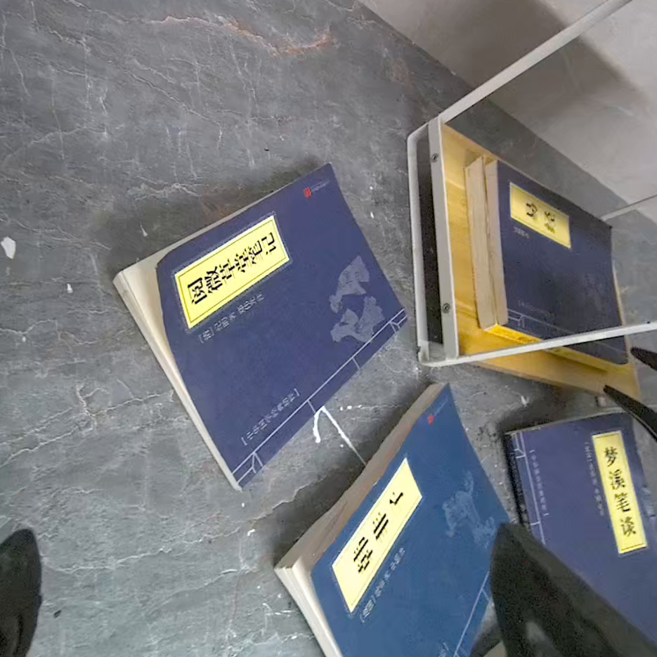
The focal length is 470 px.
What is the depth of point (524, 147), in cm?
58.3
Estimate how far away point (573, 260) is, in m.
0.43
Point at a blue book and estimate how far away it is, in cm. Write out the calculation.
Location: (263, 307)
Edge pixels: (221, 221), (318, 408)
Apparent span = √((318 − 221)² + (408 − 221)²) = 211 px
True span ≈ 12.7 cm
Depth = focal length × true span / apparent span = 470 × 12.7 / 211 = 28.3 cm
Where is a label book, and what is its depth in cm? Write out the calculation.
Location: (544, 275)
Edge pixels: (533, 180), (552, 337)
Apparent span = √((552 − 533)² + (337 − 180)²) = 158 px
True span ≈ 13.1 cm
Depth = focal length × true span / apparent span = 470 × 13.1 / 158 = 39.0 cm
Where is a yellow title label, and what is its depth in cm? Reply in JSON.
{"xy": [249, 257], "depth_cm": 29.1}
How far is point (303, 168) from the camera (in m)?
0.36
